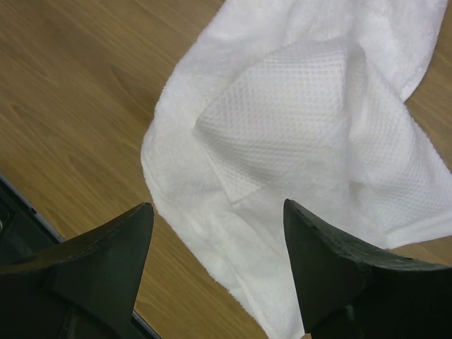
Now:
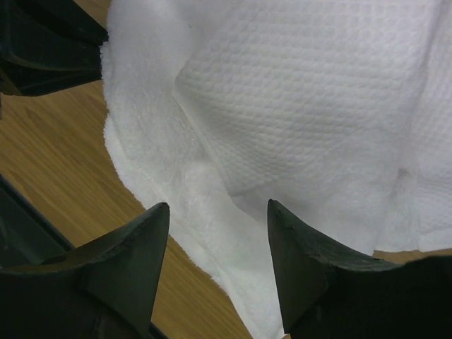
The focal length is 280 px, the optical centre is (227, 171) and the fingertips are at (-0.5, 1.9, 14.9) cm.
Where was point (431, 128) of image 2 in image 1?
[374, 154]
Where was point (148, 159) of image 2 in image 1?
[178, 191]
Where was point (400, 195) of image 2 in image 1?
[364, 204]
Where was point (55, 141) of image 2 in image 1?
[92, 181]
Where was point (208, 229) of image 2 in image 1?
[229, 242]
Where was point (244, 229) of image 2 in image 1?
[254, 239]
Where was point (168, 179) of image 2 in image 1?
[194, 205]
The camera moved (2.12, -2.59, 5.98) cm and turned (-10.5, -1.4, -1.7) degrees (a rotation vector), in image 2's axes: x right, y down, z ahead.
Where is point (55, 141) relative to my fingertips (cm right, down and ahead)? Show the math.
In image 1: (92, 181)
Lens distortion: small
With the camera's turn undone = (92, 181) rotated by (10.5, 1.4, 1.7) degrees = (99, 126)
Disparity in x = 99 - 55 = 44 px
Pixels from centre = 99 - 227 = -128 px
Depth = (focal length * move right - pixels from centre * move ahead) / disparity = (280 * 2.12 - (-128) * 5.98) / 44 = (593.6 - (-765.44)) / 44 = 1359.04 / 44 = 30.9 cm
Right of the camera ≈ -19.2 cm
Down from the camera ≈ -3.4 cm
Offset = (right, down, depth) - fingertips = (-19.2, -3.4, 30.9) - (-0.5, 1.9, 14.9) = (-18.7, -5.3, 16.0) cm
If I closed now, would that point be between the fingertips? no
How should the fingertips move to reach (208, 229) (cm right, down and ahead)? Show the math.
In image 1: (229, 242)
Lens distortion: small
With the camera's turn undone = (229, 242) rotated by (10.5, 1.4, 1.7) degrees = (234, 189)
Disparity in y = 189 - 229 = -40 px
Pixels from centre = 189 - 171 = 18 px
Depth = (focal length * move down - pixels from centre * move ahead) / disparity = (280 * (-2.59) - 18 * 5.98) / (-40) = (-725.2 - 107.64) / (-40) = -832.84 / (-40) = 20.8 cm
Right of the camera = (x - centre x) * depth / focal length = (208 - 227) * 20.8 / 280 = -1.4 cm
Down from the camera = (y - centre y) * depth / focal length = (229 - 171) * 20.8 / 280 = 4.3 cm
Offset = (right, down, depth) - fingertips = (-1.4, 4.3, 20.8) - (-0.5, 1.9, 14.9) = (-0.9, 2.4, 5.9) cm
If I closed now, would that point be between the fingertips? no
